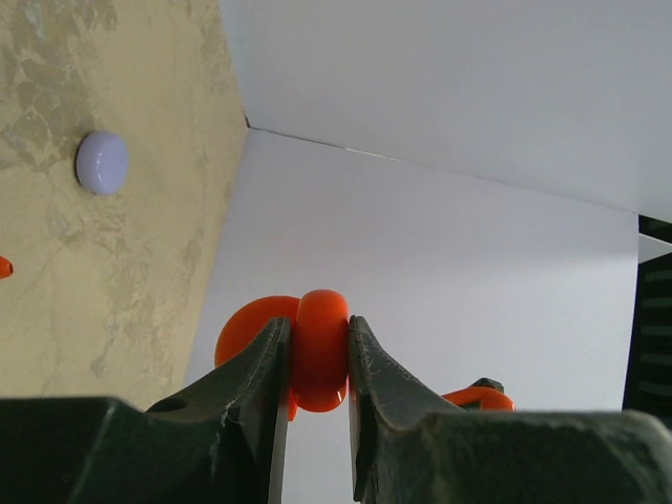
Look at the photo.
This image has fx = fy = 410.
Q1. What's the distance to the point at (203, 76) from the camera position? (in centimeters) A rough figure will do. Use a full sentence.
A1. Relative to the camera, the point at (203, 76) sits at a depth of 52 cm.

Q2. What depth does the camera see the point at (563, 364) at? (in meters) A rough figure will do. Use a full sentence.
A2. Seen from the camera, the point at (563, 364) lies at a depth of 0.88 m.

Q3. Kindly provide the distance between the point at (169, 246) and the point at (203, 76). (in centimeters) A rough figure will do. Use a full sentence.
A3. The point at (169, 246) and the point at (203, 76) are 22 cm apart.

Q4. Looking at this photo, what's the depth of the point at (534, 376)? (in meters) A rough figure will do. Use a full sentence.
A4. From the viewpoint of this photo, the point at (534, 376) is 0.86 m away.

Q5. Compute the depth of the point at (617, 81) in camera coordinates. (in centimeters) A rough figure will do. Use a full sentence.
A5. Seen from the camera, the point at (617, 81) lies at a depth of 57 cm.

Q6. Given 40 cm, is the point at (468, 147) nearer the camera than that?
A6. no

